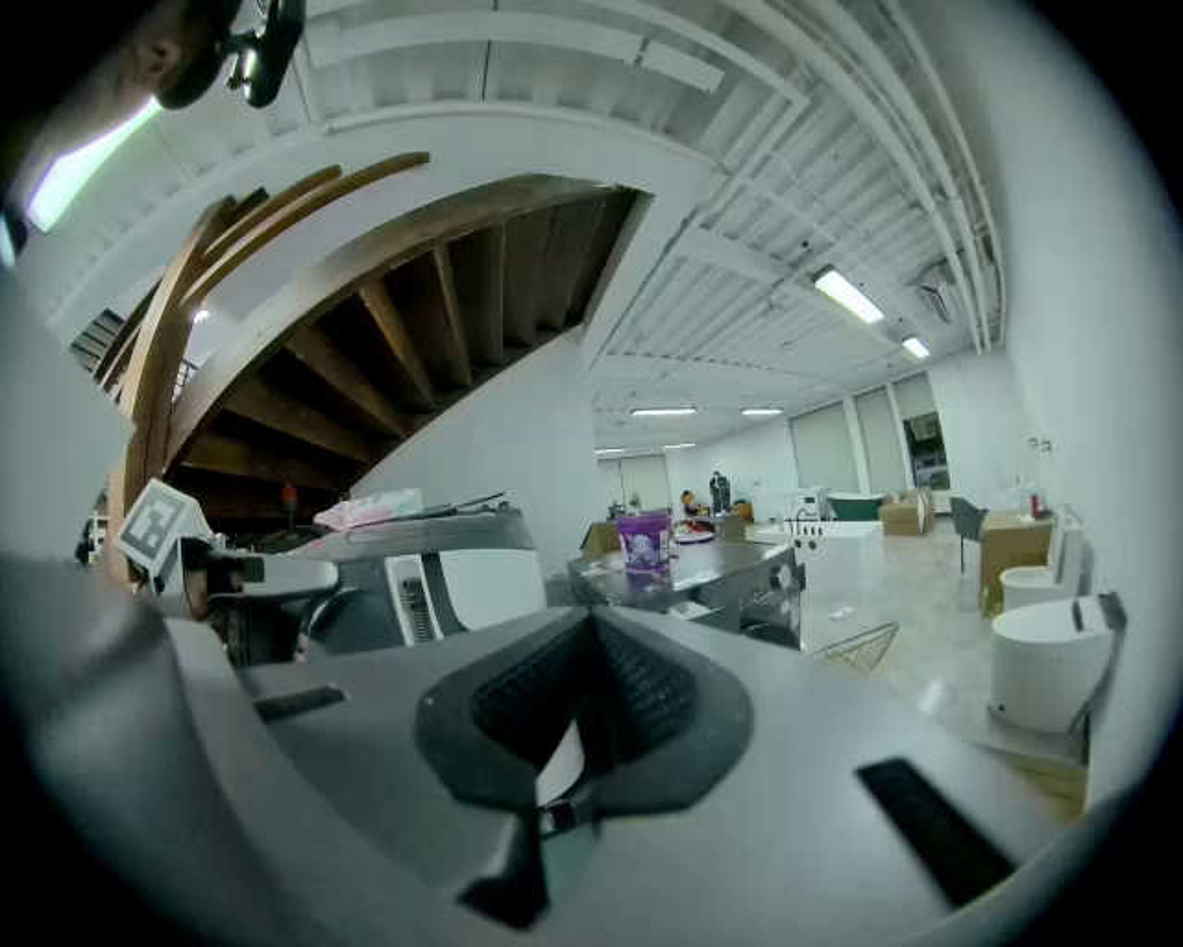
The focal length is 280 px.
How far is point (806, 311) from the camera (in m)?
2.157
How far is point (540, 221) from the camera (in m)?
0.937
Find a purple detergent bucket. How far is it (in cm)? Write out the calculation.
Location: (647, 531)
Edges: (621, 541), (668, 541)
Size in the image = 668 − 621 = 47 px
Actual size ≈ 13.2 cm
Depth = focal length × actual size / size in the image = 280 × 13.2 / 47 = 78.6 cm
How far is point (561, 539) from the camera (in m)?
1.898
